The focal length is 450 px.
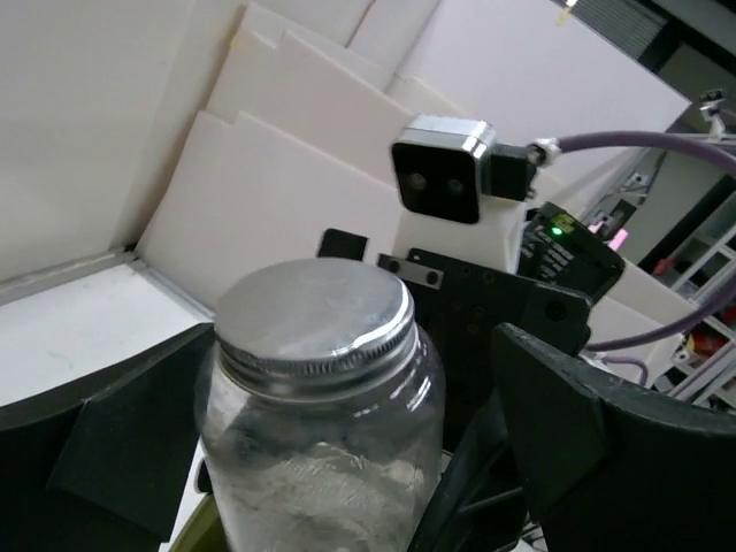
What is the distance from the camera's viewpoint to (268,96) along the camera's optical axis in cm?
87.3

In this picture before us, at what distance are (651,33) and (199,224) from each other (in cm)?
346.1

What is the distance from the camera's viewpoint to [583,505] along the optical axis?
8.4 cm

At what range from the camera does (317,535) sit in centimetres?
11.7

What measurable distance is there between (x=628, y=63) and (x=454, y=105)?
0.66 m

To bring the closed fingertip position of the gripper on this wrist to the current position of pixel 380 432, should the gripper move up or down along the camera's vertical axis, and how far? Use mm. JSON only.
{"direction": "down", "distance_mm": 22}

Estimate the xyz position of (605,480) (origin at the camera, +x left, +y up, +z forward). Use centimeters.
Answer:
(-4.0, -3.4, 7.6)

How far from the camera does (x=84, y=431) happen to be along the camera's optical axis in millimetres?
79

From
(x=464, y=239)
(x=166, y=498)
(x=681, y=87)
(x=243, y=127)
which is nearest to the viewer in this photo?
(x=166, y=498)

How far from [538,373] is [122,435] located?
9.2cm

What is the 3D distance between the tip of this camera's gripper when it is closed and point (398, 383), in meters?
0.04

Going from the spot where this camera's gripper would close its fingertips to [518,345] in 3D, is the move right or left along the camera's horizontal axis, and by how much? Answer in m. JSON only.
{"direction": "right", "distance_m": 0.045}

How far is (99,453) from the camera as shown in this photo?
8.4cm

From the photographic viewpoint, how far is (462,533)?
15.0 centimetres

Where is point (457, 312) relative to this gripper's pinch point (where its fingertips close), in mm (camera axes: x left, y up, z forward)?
(-44, 3, 49)

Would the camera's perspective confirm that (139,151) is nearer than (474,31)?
Yes

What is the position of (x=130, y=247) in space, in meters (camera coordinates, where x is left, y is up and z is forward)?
(0.533, 0.076, 0.988)

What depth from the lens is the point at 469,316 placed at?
0.20 meters

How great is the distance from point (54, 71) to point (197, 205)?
0.38 metres

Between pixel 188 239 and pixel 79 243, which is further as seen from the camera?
pixel 188 239

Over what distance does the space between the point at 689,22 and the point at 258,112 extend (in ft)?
11.20

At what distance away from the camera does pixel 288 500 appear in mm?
112

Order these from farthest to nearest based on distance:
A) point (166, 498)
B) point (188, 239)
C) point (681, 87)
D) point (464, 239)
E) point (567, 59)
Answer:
1. point (681, 87)
2. point (567, 59)
3. point (188, 239)
4. point (464, 239)
5. point (166, 498)

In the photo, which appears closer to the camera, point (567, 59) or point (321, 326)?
point (321, 326)

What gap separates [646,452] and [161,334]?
2.844 ft

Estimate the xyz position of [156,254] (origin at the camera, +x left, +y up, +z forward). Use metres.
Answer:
(0.474, 0.061, 0.989)

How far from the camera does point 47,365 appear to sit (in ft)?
2.12
